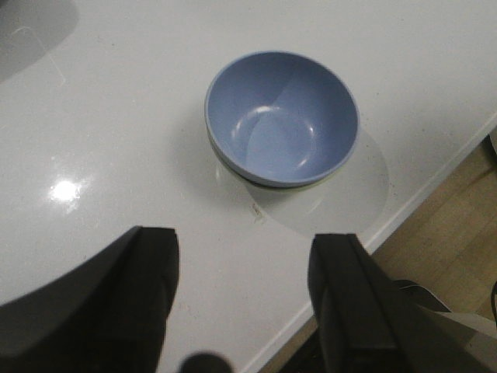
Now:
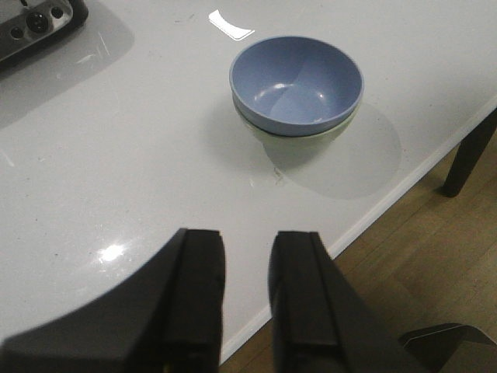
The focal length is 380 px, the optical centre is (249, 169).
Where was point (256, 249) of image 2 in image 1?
[234, 305]
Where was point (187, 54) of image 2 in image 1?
[146, 43]
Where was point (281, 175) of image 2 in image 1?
[260, 212]
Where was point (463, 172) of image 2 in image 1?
hidden
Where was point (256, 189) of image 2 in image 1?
[233, 231]
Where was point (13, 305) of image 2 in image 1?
out of view
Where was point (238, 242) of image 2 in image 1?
[214, 296]
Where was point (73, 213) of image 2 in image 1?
[20, 258]
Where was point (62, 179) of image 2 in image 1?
[3, 212]
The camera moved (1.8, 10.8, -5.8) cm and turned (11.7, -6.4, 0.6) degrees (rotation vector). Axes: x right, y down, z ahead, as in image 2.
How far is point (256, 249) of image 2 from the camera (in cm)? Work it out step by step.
In image 1: (234, 305)
Lens distortion: small
Corrected for the turn = (234, 305) rotated by (-11.7, 6.4, -0.6) degrees = (279, 401)
Parallax in y = 401 - 249 = 152 px
Pixels from centre = 401 - 169 = 232 px
Depth = (focal length · move down - pixels from centre · move ahead) / parallax = (380 · 10.8 - 232 · (-5.8)) / 152 = (4104 - (-1345.6)) / 152 = 5449.6 / 152 = 35.9 cm
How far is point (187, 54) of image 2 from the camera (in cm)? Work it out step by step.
In image 1: (146, 43)
Lens distortion: small
Corrected for the turn = (146, 43) rotated by (-11.7, 6.4, -0.6) degrees = (193, 127)
Parallax in y = 127 - 54 = 73 px
Pixels from centre = 127 - 169 = -42 px
Depth = (focal length · move down - pixels from centre · move ahead) / parallax = (380 · 10.8 - (-42) · (-5.8)) / 73 = (4104 - 243.6) / 73 = 3860.4 / 73 = 52.9 cm
